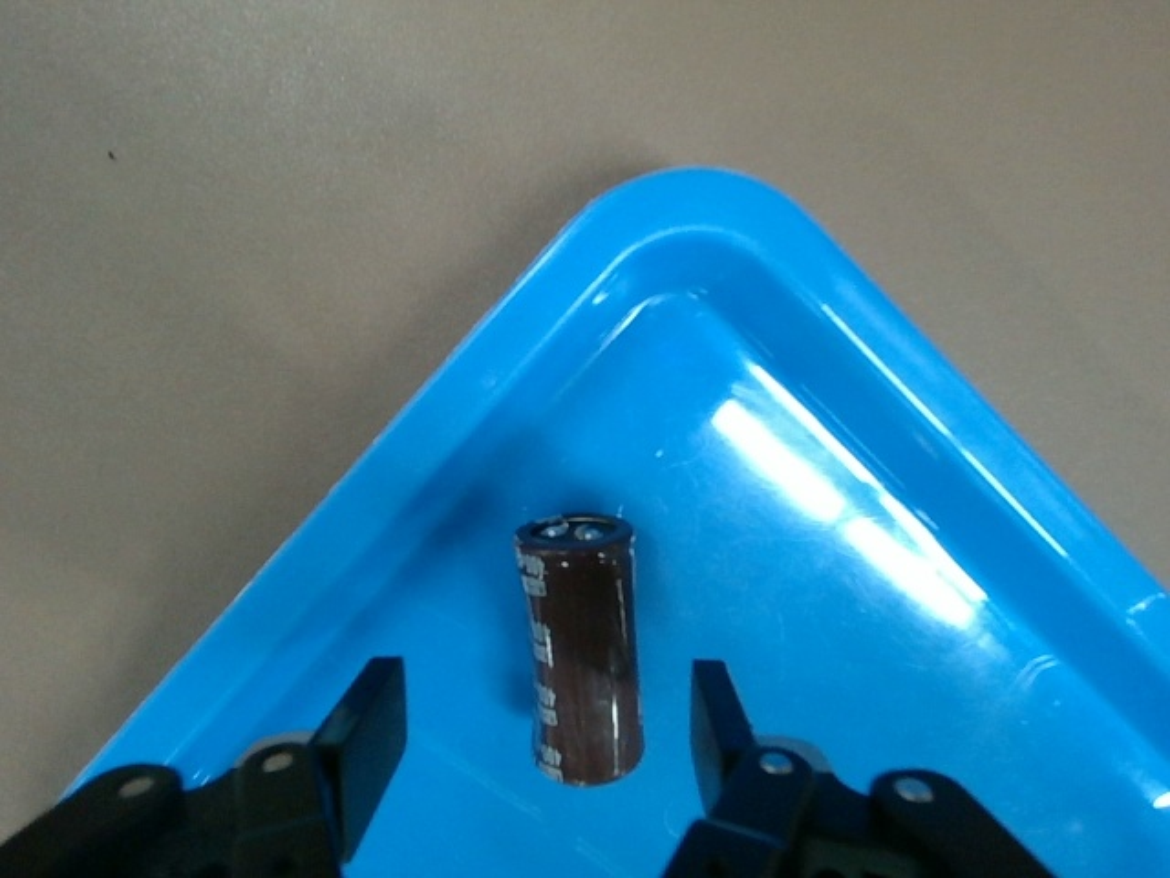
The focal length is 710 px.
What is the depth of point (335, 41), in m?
0.166
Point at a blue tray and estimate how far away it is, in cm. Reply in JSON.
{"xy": [878, 460], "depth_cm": 18.6}
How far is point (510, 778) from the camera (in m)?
0.199
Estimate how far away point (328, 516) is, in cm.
15.4
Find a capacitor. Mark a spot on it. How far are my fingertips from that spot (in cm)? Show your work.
Where the fingertips would meet: pixel (546, 714), depth ≈ 16.4 cm
Capacitor: pixel (580, 648), depth ≈ 16.2 cm
Ahead = object depth - fingertip depth = 16.2 - 16.4 = -0.2 cm
Right of the fingertips ≈ 0.8 cm
Down from the fingertips ≈ -1.6 cm
Total distance = sqrt(ahead^2 + right^2 + down^2) = sqrt((-0.2)^2 + 0.8^2 + (-1.6)^2) = 1.8 cm
